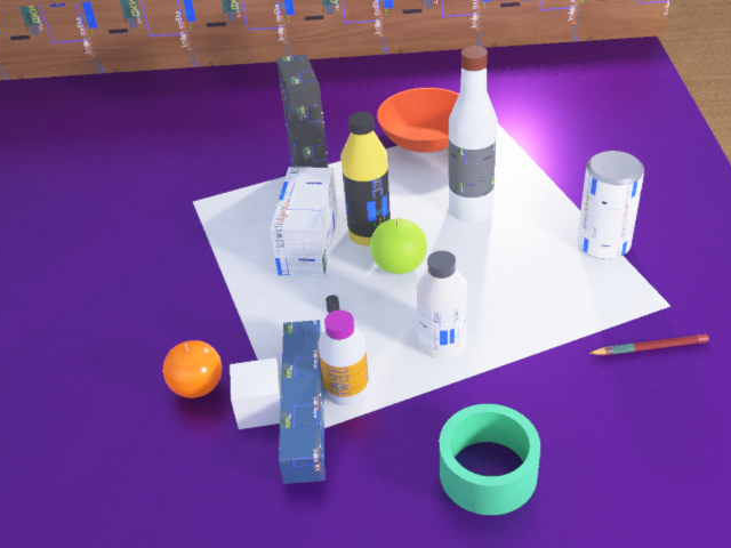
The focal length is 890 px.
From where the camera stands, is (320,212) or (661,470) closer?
(661,470)

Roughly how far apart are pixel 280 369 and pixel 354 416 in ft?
0.360

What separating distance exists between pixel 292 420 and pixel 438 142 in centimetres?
51.0

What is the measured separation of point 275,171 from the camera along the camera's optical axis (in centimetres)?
128.1

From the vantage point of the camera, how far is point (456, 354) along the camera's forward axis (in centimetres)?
99.4

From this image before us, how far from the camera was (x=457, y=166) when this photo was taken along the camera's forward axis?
1117 mm

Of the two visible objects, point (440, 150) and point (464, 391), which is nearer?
point (464, 391)

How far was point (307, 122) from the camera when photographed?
113.9 centimetres

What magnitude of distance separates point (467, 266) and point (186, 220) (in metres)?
0.389

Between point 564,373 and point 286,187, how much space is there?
41.4cm

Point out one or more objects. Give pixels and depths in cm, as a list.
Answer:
- block [256, 393]: 91.1 cm
- box [303, 112]: 112.8 cm
- bottle [472, 142]: 108.4 cm

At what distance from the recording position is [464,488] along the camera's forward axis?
82.8cm

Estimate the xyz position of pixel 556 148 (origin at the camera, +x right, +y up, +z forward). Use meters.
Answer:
(0.276, 0.181, 1.279)

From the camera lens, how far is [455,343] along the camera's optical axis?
38.57 inches

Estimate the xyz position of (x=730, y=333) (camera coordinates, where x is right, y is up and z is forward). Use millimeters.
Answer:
(411, -68, 994)

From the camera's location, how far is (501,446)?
901mm

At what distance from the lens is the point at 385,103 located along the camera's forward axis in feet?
4.311

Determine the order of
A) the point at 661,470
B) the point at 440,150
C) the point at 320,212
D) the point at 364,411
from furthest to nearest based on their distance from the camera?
the point at 440,150, the point at 320,212, the point at 364,411, the point at 661,470
